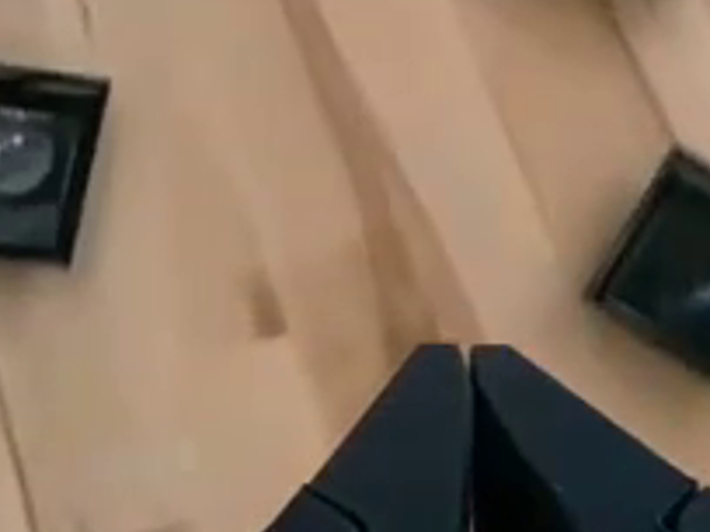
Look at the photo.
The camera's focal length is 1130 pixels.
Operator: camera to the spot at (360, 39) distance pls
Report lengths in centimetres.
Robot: 37.9
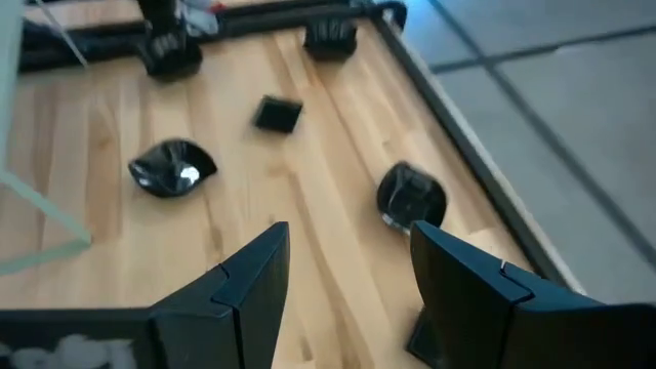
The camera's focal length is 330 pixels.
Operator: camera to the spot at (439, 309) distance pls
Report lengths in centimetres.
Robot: 8.7
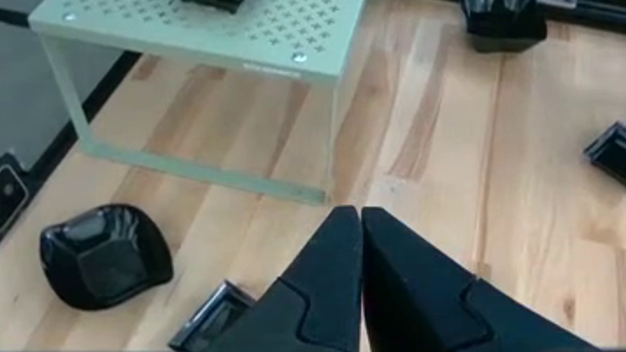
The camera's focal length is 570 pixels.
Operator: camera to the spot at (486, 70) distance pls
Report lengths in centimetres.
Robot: 60.0
